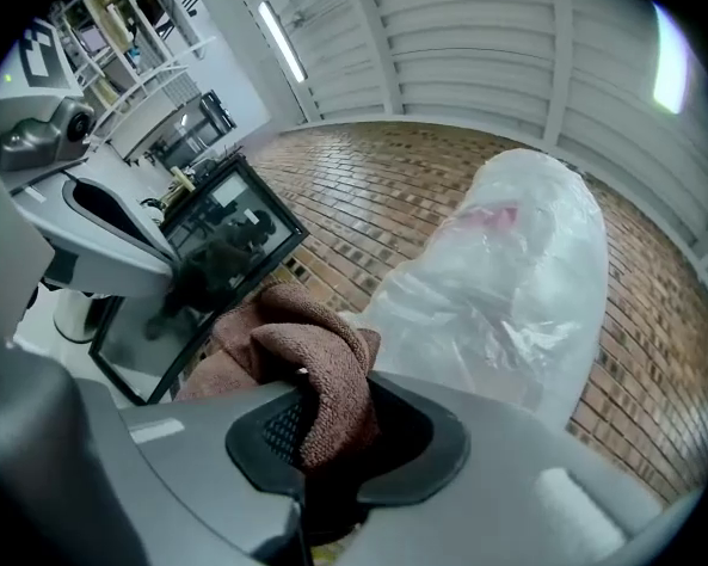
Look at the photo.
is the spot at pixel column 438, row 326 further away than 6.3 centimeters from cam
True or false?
true
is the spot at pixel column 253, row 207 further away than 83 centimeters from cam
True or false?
false
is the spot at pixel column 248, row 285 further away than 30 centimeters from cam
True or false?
true
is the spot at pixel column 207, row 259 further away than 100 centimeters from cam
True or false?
false
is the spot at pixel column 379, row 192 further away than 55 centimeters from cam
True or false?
true
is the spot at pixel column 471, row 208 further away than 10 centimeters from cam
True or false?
true
